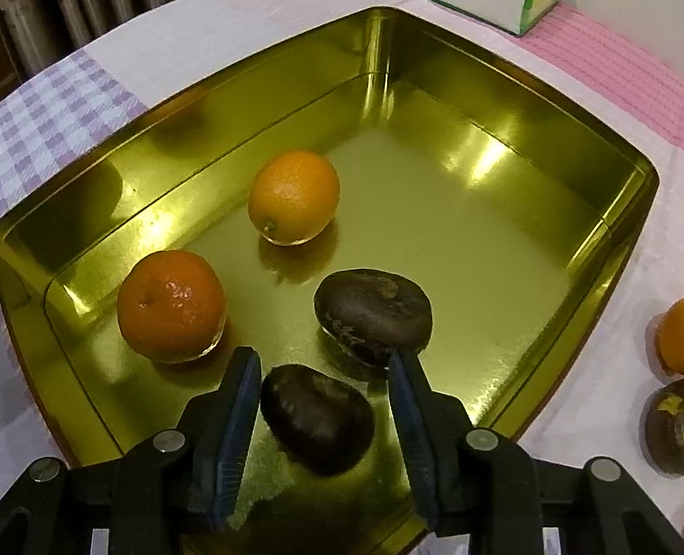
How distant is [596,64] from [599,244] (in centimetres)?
20.0

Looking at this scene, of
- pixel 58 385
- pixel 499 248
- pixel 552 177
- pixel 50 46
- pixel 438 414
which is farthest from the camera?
pixel 50 46

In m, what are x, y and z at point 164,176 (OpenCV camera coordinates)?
(-0.083, -0.046, 0.183)

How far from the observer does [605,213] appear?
187 millimetres

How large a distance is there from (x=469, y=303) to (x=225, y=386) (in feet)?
0.35

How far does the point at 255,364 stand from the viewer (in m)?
0.11

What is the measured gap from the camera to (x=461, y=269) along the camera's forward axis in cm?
17.7

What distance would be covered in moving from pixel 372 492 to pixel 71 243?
16.1cm

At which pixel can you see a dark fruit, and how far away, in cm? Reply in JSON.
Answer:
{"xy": [320, 429], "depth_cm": 10.9}

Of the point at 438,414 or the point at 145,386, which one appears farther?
the point at 145,386

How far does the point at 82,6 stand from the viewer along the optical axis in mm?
706

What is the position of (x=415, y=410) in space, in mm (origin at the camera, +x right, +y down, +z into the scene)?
(17, 30, 93)

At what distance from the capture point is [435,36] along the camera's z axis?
0.20m

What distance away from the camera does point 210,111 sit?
0.18 m

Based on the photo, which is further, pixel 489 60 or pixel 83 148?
pixel 83 148

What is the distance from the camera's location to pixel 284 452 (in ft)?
0.46

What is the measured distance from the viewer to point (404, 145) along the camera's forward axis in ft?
0.70

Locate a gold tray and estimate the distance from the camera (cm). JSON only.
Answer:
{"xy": [590, 259], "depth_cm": 18.1}
